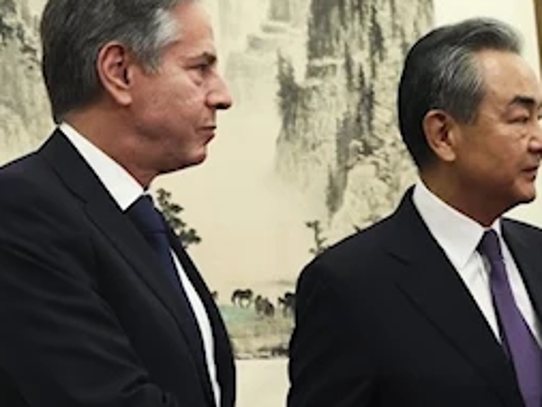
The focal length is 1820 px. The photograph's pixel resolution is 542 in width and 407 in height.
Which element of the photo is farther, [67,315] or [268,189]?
[268,189]

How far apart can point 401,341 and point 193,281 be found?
0.45 metres

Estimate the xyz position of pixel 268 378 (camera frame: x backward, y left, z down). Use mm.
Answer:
(-3365, 4, 324)

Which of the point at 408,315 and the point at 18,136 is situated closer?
the point at 408,315

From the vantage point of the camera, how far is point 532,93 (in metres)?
2.81

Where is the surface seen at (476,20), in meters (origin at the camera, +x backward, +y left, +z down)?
(-2.85, -0.32, -0.29)

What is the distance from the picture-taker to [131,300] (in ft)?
6.82

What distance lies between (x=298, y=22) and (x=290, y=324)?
60 centimetres

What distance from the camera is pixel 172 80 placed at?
88.2 inches

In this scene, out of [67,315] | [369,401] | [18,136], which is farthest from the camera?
[18,136]

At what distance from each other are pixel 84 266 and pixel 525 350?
0.85 meters

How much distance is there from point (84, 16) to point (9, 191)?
27 centimetres

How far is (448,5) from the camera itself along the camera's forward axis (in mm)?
3833

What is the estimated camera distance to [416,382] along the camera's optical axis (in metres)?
2.57

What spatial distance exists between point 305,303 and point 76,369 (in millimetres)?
778

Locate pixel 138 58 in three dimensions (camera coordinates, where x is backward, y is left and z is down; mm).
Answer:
(-2224, 161, -175)

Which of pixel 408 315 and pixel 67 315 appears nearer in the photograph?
pixel 67 315

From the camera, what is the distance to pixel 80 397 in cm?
194

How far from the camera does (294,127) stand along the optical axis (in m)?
3.51

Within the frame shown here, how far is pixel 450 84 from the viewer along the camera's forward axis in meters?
2.81

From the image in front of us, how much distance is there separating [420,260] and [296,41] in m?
0.96

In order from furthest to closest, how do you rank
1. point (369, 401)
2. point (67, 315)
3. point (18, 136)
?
point (18, 136) → point (369, 401) → point (67, 315)

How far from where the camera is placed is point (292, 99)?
352 centimetres
